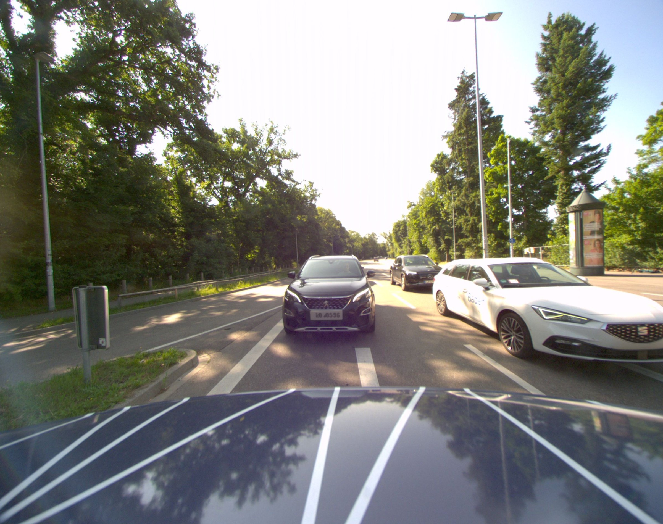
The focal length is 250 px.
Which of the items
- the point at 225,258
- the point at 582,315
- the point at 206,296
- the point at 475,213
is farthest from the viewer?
the point at 475,213

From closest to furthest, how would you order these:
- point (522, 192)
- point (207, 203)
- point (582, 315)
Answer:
point (582, 315) < point (207, 203) < point (522, 192)

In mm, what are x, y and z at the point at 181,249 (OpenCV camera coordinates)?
(-12407, -1065, 21180)

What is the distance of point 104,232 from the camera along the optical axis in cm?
1509

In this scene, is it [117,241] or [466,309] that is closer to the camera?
[466,309]

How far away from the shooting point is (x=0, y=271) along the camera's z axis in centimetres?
1018

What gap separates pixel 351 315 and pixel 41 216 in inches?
613

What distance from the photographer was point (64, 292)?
519 inches

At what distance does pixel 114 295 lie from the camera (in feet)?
48.4

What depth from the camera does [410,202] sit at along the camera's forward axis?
72.8 meters

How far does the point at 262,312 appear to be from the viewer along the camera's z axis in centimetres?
843

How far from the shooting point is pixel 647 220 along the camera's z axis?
14.8m

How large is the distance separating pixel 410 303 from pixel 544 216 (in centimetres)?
3186

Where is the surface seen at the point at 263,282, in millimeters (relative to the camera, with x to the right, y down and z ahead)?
(-5078, 1511, 19045)

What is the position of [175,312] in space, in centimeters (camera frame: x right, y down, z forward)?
(-577, 189, 949)

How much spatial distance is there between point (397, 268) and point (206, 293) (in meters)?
9.98

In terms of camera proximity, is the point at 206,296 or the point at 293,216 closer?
the point at 206,296

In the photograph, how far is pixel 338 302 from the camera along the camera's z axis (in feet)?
14.5

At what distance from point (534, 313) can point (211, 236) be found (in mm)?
28760

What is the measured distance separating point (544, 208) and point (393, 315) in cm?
3291

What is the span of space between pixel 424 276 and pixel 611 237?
20.6 meters

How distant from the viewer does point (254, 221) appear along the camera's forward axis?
30.6 m

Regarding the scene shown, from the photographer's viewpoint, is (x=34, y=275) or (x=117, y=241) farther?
(x=117, y=241)
